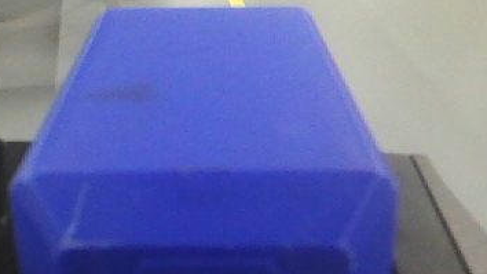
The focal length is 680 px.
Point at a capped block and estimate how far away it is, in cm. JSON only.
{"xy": [201, 120], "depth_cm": 8.9}
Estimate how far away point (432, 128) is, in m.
1.899
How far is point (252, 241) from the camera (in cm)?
7.1
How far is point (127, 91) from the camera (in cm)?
9.7
